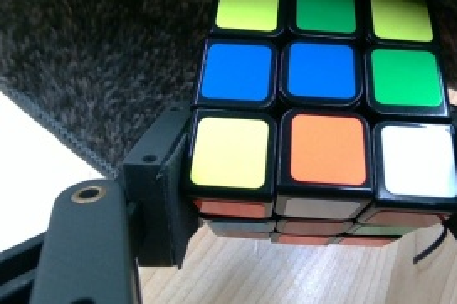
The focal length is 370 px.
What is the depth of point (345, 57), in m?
0.092
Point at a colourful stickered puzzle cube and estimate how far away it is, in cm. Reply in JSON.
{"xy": [321, 163], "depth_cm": 8.0}
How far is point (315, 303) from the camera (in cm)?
17.1
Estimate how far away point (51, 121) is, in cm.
13.7
